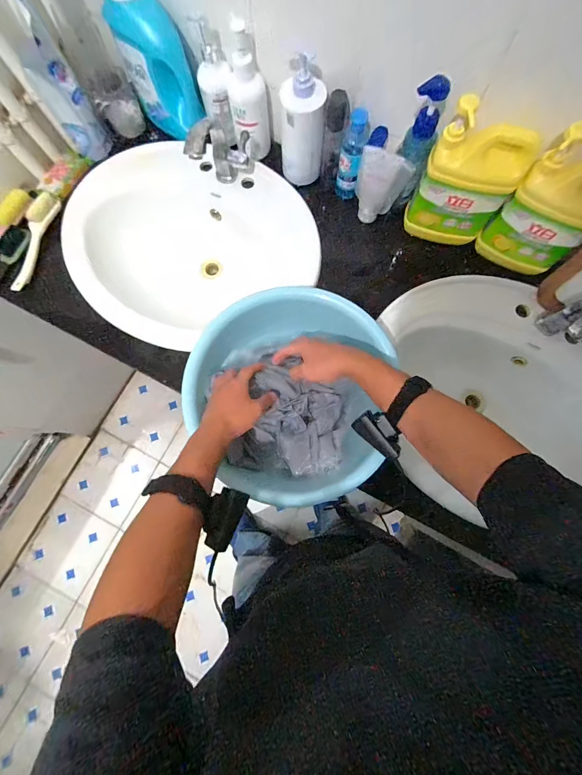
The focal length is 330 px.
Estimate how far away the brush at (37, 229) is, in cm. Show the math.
Opposite edges: (50, 193), (10, 289)
Real size across the line of sight ≈ 21.0 cm
Apparent size = √((50 − 10)² + (289 − 193)²) = 104 px
Depth = focal length × real size ÷ apparent size = 330 × 21.0 ÷ 104 = 66.6 cm
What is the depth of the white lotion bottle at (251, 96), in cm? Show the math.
Opposite edges: (236, 16), (257, 160)
Real size across the line of sight ≈ 27.4 cm
Apparent size = √((257 − 236)² + (160 − 16)²) = 146 px
Depth = focal length × real size ÷ apparent size = 330 × 27.4 ÷ 146 = 61.9 cm
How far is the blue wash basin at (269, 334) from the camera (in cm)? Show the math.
Opposite edges: (290, 286), (289, 508)
Real size across the line of sight ≈ 37.0 cm
Apparent size = √((290 − 289)² + (508 − 286)²) = 222 px
Depth = focal length × real size ÷ apparent size = 330 × 37.0 ÷ 222 = 55.0 cm
